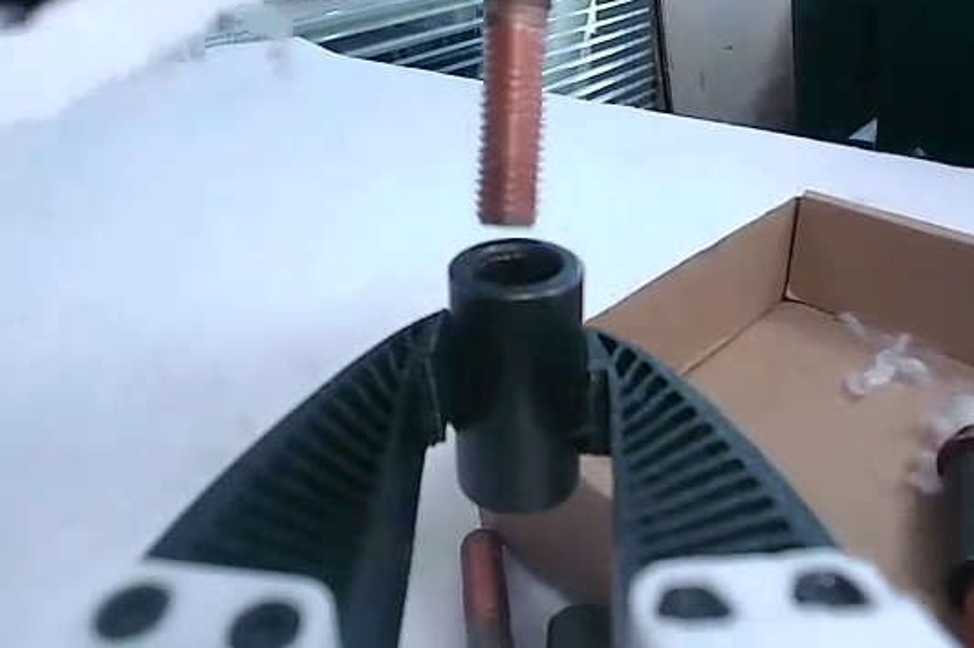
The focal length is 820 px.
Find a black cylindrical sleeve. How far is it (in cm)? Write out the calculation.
Location: (513, 301)
Opposite edges: (516, 240), (516, 511)
Apparent span = 511 - 240 = 271 px
Actual span ≈ 3.8 cm
Distance = focal length * actual span / apparent span = 820 * 3.8 / 271 = 11.5 cm
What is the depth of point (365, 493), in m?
0.089
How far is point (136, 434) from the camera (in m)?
0.245
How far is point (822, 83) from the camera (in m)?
1.310
